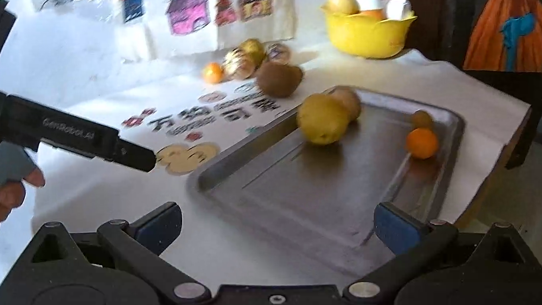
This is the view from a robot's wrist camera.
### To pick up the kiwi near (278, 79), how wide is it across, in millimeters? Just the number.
62

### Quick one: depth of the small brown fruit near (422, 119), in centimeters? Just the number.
32.5

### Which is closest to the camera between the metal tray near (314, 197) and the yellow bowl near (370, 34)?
metal tray

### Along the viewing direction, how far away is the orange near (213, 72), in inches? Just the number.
18.6

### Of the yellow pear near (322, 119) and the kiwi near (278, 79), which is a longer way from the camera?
kiwi

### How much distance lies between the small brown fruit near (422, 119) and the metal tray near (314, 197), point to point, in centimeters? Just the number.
17.3

